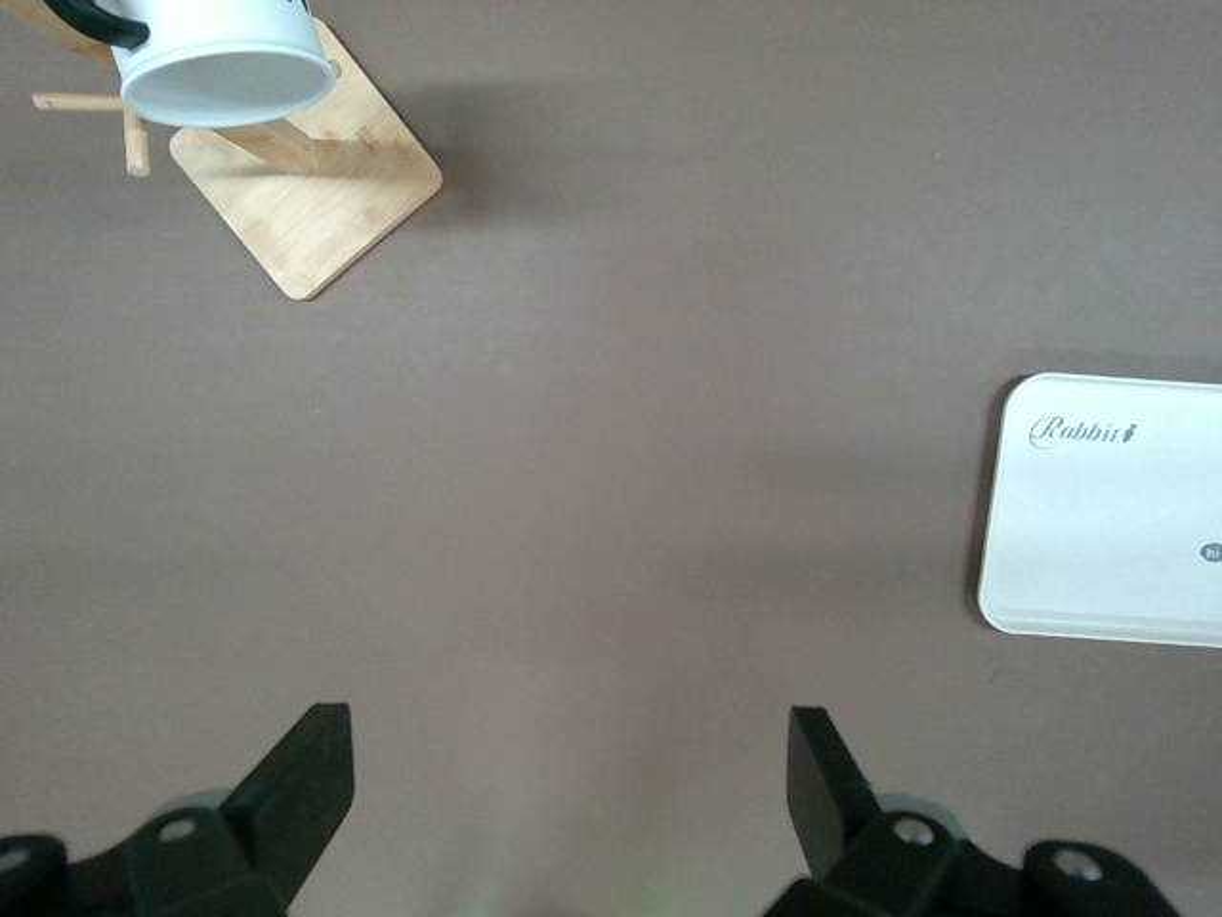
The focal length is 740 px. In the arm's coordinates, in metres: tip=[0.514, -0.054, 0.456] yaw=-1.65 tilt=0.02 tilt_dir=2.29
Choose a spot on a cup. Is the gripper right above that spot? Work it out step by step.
Cup: pixel (201, 62)
Going straight down, the gripper lands at: (614, 483)
Gap right in the image ≈ -0.167 m
Gap up in the image ≈ 0.221 m
Image right, in the arm's axes = (cos(yaw), sin(yaw)) = (cos(-1.65), sin(-1.65)) = (-0.079, -0.997)
Image up, in the arm's axes = (-sin(yaw), cos(yaw)) = (0.997, -0.079)
Move = gap right × image right + gap up × image up = -0.167 × (-0.079, -0.997) + 0.221 × (0.997, -0.079) = (0.234, 0.149) m
New position = tip + move = (0.514, -0.054) + (0.234, 0.149) = (0.748, 0.095) m
Distance to move = √(0.234² + 0.149²) = 0.277 m
Lined up (within 0.02 m)? 0.277 ≥ 0.02, so no
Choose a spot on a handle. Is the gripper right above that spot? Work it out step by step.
Handle: pixel (121, 33)
Going straight down, the gripper lands at: (614, 483)
Gap right in the image ≈ -0.189 m
Gap up in the image ≈ 0.226 m
Image right, in the arm's axes = (cos(yaw), sin(yaw)) = (cos(-1.65), sin(-1.65)) = (-0.079, -0.997)
Image up, in the arm's axes = (-sin(yaw), cos(yaw)) = (0.997, -0.079)
Move = gap right × image right + gap up × image up = -0.189 × (-0.079, -0.997) + 0.226 × (0.997, -0.079) = (0.240, 0.171) m
New position = tip + move = (0.514, -0.054) + (0.240, 0.171) = (0.754, 0.117) m
Distance to move = √(0.240² + 0.171²) = 0.295 m
Lined up (within 0.02 m)? 0.295 ≥ 0.02, so no
